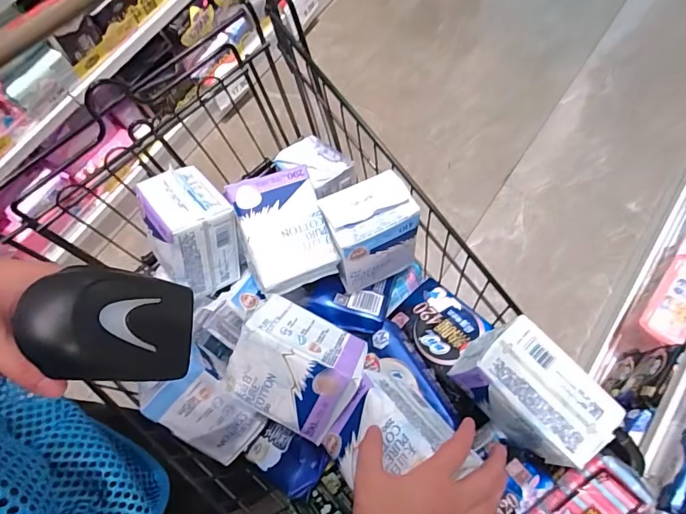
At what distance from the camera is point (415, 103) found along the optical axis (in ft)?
5.287

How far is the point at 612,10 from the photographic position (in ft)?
5.281

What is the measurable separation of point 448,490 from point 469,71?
1.500 metres

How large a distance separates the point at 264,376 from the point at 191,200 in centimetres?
20.7

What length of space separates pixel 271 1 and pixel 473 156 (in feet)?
3.406

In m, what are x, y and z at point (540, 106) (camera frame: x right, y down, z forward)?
(0.674, -0.514, 1.488)

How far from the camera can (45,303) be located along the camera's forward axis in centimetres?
24.8

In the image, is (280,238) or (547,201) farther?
(547,201)

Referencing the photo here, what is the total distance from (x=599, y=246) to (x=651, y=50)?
2.725ft

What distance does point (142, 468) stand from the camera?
0.384m

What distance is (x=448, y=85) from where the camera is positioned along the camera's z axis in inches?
60.44

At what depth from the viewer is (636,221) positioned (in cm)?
131.1

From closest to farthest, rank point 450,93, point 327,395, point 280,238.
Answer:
point 327,395
point 280,238
point 450,93

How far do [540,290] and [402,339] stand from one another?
0.930 metres

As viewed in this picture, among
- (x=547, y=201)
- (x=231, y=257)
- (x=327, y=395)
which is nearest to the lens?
(x=327, y=395)

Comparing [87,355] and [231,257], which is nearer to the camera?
[87,355]

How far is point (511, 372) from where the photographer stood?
1.332 feet

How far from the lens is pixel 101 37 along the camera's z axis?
1.065 metres

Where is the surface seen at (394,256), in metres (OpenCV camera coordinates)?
(0.062, 0.000, 0.522)

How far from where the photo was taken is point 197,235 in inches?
18.23

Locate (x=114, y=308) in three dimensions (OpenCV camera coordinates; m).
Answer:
(-0.135, 0.031, 0.259)

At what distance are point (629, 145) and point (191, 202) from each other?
150.3cm

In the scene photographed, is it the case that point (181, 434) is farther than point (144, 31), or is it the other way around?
point (144, 31)
